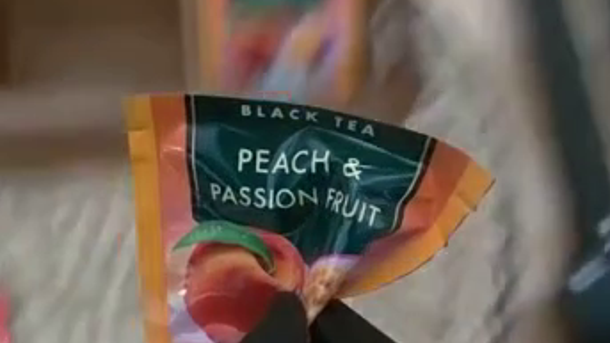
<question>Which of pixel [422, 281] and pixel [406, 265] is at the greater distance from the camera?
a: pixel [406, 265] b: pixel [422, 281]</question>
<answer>b: pixel [422, 281]</answer>
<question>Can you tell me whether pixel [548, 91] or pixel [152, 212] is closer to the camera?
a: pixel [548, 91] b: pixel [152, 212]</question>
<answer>b: pixel [152, 212]</answer>
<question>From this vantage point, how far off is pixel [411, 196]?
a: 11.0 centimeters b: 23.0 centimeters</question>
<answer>a: 11.0 centimeters</answer>
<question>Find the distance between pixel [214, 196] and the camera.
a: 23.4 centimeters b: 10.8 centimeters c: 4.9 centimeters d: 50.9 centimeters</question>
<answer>b: 10.8 centimeters</answer>
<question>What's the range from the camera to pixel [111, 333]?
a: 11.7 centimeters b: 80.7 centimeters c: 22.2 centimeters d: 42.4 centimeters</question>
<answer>c: 22.2 centimeters</answer>
